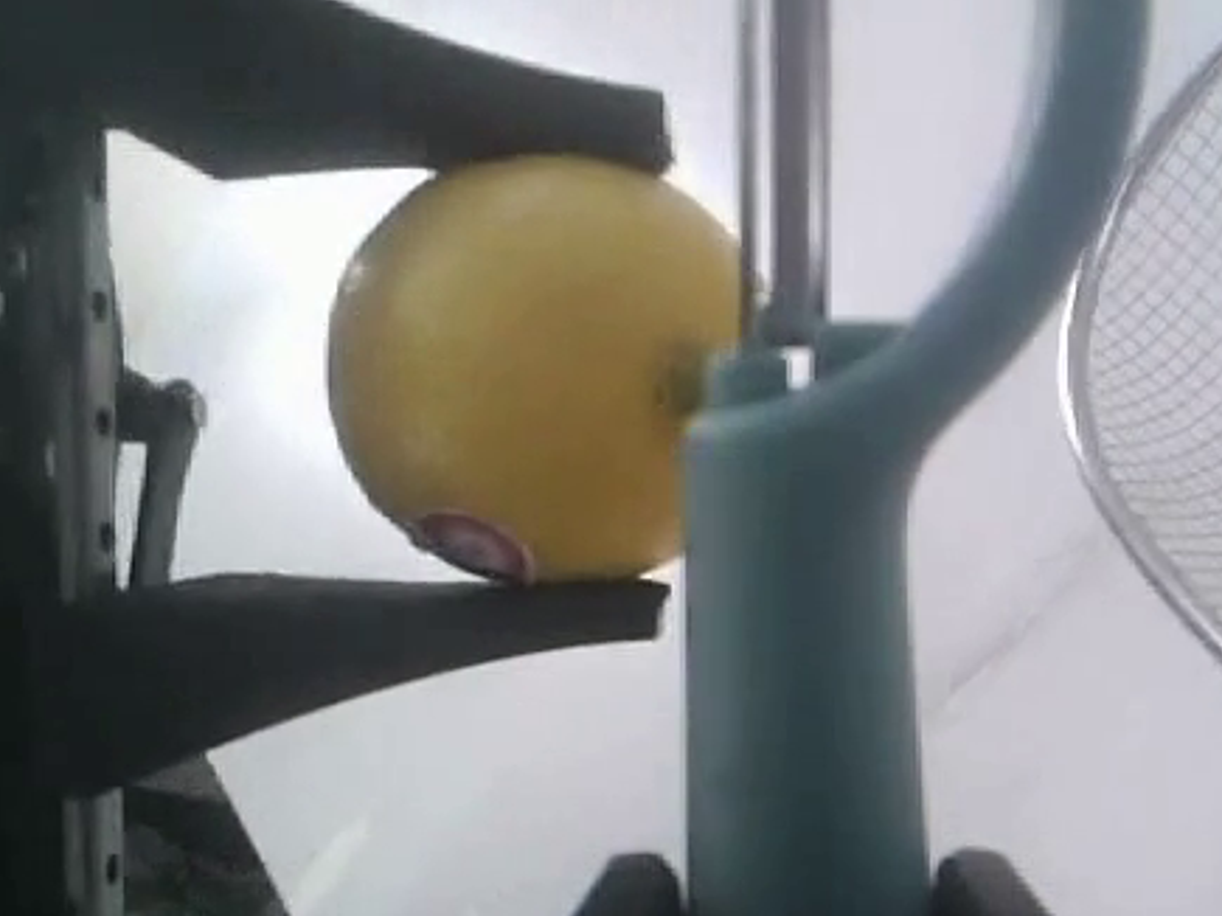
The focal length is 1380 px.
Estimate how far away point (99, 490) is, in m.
0.184
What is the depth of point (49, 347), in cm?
17.1
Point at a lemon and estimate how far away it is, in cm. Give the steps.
Position in the image: (535, 313)
Opposite edges: (470, 568), (576, 158)
Apparent size = √((576 − 470)² + (568 − 158)²) = 423 px
Real size ≈ 5.3 cm
Depth = focal length × real size / apparent size = 1380 × 5.3 / 423 = 17.3 cm
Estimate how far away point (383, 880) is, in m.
0.547
